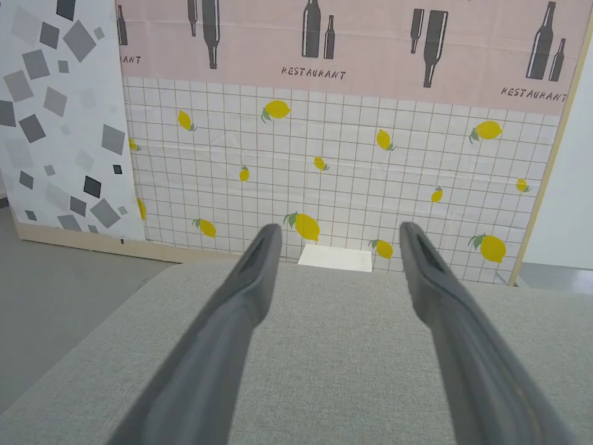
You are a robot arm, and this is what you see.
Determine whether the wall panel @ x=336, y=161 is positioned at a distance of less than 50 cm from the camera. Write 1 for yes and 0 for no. 0
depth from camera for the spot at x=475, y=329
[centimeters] The spot at x=475, y=329 appears at a camera distance of 7.2 cm.
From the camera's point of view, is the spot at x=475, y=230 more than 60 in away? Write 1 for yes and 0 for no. 0
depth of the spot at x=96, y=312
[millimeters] Measured from the camera, the spot at x=96, y=312 is 944 mm away.
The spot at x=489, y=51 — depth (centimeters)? From the viewpoint of this photo, the spot at x=489, y=51 is 70.3 cm away.
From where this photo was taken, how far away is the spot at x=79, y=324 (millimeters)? From the lens, the spot at x=79, y=324 is about 898 mm away.
